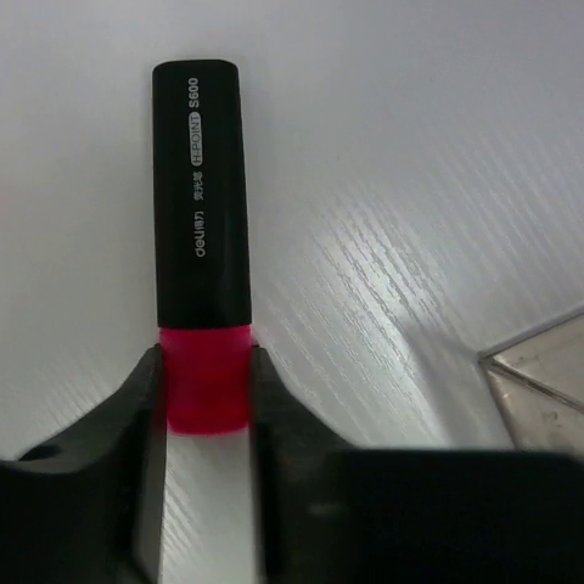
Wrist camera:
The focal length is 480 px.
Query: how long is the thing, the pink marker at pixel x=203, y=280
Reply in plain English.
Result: I'd put the pink marker at pixel x=203, y=280 at 10.4 cm.
